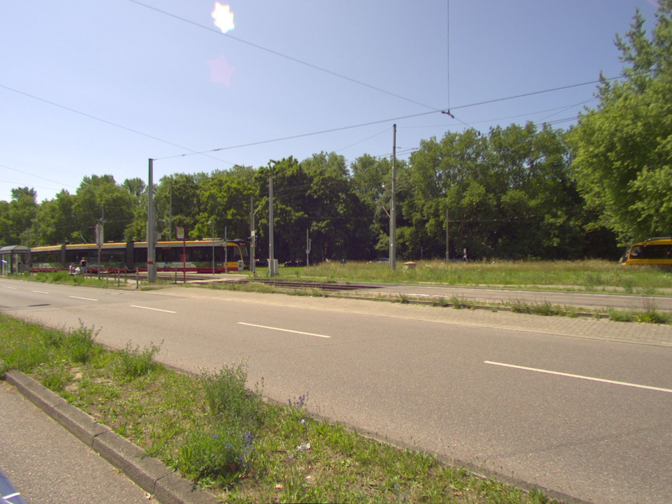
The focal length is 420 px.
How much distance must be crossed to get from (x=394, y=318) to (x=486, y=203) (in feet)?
201

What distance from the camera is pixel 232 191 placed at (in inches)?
2469

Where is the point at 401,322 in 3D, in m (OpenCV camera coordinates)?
(1.60, 1.69, 10.52)

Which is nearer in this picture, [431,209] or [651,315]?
[651,315]

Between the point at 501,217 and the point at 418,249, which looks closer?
the point at 501,217

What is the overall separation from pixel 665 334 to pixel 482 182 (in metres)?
67.6

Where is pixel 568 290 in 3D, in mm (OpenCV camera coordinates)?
(9253, 1476, 17380)

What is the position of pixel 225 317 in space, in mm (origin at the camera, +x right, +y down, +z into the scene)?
(-3074, 1759, 11478)

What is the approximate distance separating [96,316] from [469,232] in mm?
76368

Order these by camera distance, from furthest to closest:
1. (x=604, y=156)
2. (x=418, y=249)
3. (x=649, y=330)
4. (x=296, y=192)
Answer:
(x=418, y=249) > (x=296, y=192) > (x=604, y=156) > (x=649, y=330)

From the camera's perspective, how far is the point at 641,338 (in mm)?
8418

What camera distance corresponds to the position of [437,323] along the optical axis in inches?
412

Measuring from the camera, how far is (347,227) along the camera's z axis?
59.9m

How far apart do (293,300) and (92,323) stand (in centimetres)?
742

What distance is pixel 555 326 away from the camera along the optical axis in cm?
970

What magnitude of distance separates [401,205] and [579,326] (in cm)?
6884

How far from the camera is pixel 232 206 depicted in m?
63.1

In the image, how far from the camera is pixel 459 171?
7253 cm

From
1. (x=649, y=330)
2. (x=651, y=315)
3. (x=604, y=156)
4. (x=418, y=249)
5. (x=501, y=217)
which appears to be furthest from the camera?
(x=418, y=249)

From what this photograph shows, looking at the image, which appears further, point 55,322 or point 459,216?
point 459,216

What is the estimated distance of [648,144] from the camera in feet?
100

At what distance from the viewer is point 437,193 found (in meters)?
74.7

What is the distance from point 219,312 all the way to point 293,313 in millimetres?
2312
